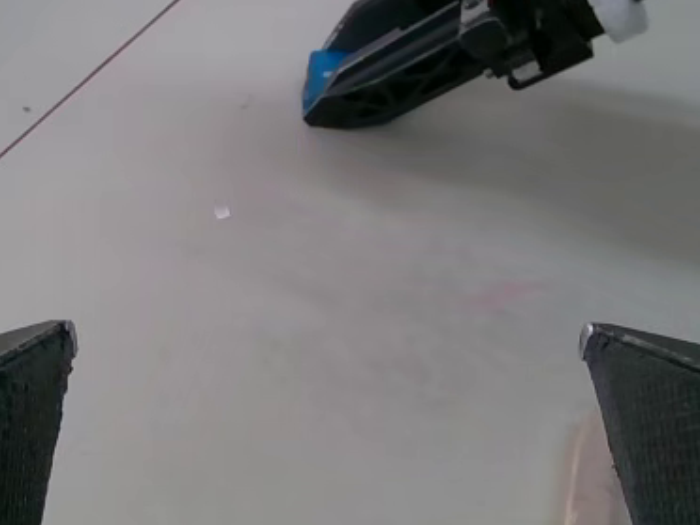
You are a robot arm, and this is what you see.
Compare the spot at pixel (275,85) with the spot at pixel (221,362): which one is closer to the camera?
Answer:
The spot at pixel (221,362).
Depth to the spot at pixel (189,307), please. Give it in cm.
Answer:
22.0 cm.
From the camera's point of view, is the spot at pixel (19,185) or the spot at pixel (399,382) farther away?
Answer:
The spot at pixel (19,185).
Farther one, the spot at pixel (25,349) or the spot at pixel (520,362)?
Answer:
The spot at pixel (520,362).
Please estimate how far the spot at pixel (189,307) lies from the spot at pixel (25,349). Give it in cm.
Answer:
14.0 cm.
